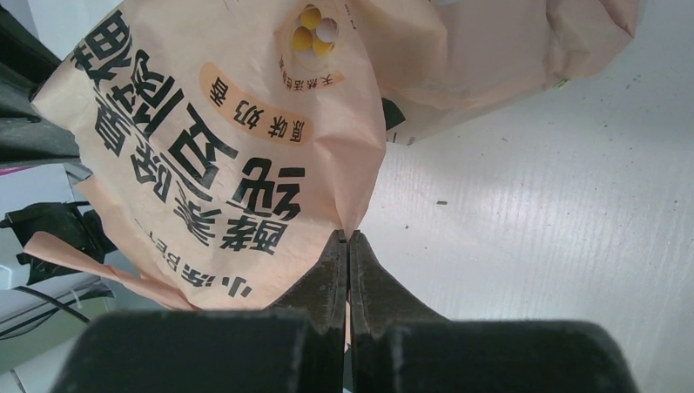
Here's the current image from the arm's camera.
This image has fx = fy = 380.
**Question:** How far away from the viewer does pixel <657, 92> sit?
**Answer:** 15.7 centimeters

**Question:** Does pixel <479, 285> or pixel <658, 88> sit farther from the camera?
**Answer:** pixel <479, 285>

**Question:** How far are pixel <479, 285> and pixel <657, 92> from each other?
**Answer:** 14.0 centimeters

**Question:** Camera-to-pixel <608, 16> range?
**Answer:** 15.6 centimeters

